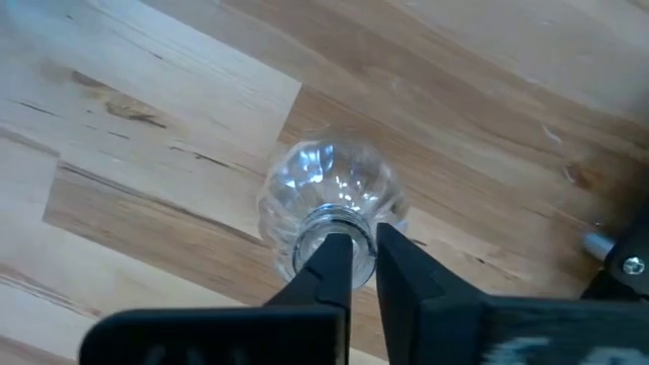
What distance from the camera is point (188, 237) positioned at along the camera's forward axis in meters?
0.188

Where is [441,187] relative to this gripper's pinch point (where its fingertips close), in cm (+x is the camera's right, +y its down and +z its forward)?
(4.9, -1.7, 7.2)

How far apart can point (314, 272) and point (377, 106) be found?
0.116m

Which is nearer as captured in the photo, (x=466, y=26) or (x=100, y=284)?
(x=466, y=26)

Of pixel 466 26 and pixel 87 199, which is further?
pixel 87 199

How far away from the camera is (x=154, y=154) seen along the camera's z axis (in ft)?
0.573

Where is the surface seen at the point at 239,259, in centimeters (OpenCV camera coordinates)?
(-5.4, 4.4, 19.3)

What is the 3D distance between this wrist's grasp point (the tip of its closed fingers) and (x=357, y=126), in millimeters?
79

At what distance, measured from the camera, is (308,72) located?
6.44 inches

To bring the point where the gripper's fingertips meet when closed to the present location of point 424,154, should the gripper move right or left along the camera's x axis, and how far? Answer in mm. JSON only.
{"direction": "right", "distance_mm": 39}

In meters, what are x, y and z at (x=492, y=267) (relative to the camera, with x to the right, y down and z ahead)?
(0.095, 0.050, 0.196)

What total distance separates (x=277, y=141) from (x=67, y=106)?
4.27 inches

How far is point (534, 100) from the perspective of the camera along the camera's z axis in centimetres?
16.8

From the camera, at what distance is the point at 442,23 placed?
0.518 feet

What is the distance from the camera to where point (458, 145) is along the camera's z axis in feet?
0.573

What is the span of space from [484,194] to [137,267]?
205 millimetres

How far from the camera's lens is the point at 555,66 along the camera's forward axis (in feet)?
0.537

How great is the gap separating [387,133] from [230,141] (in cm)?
8.2

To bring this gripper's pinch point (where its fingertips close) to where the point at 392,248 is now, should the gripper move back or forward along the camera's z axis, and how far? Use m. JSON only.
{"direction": "back", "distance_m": 0.023}

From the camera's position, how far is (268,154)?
0.175 m

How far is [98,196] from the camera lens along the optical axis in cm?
18.1

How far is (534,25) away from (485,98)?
0.040m

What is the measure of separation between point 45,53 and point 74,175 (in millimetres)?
62

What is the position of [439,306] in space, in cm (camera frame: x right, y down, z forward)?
(1.9, 2.1, 5.7)
